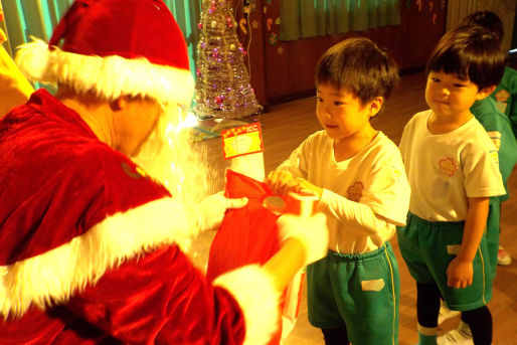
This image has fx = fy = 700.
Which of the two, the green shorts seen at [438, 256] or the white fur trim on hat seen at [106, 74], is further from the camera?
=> the green shorts
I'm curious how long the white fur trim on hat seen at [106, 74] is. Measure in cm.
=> approximately 28 centimeters
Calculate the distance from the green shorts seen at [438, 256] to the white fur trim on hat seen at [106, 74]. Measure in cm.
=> approximately 94 centimeters
